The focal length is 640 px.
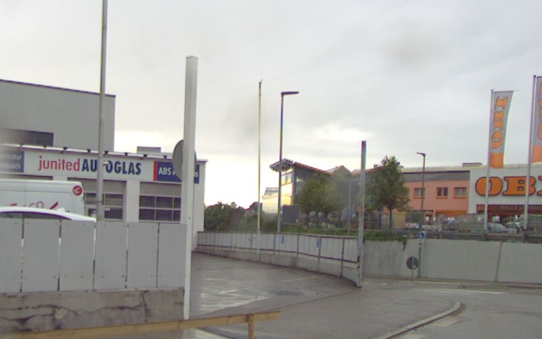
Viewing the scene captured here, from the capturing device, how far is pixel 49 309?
7.66 m

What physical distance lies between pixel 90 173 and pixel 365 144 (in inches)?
654

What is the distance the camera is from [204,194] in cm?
3421

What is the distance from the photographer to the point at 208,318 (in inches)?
393

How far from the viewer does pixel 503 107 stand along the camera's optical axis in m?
40.6

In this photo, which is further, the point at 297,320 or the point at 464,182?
the point at 464,182

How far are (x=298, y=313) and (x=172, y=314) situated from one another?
306 cm

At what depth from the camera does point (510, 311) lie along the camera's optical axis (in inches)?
562

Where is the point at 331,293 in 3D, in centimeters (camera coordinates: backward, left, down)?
(-1576, -139, 287)

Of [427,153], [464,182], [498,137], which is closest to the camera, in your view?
[498,137]

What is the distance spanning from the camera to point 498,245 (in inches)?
1522

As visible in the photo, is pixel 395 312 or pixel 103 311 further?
pixel 395 312

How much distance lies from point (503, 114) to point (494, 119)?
0.66m

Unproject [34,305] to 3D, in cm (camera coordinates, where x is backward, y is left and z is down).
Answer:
(-753, 295, 163)

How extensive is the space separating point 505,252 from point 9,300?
34737mm

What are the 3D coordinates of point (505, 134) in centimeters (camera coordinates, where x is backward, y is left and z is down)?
(-4037, -1308, -180)

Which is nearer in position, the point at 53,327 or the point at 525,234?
the point at 53,327

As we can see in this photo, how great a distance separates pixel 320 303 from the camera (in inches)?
521

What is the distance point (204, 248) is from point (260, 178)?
294 inches

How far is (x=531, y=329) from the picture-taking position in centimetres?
1151

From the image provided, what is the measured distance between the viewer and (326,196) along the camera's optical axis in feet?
221

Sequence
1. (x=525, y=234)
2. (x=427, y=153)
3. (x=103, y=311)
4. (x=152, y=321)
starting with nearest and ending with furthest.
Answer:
(x=103, y=311), (x=152, y=321), (x=525, y=234), (x=427, y=153)

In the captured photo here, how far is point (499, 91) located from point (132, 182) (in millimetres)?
22524
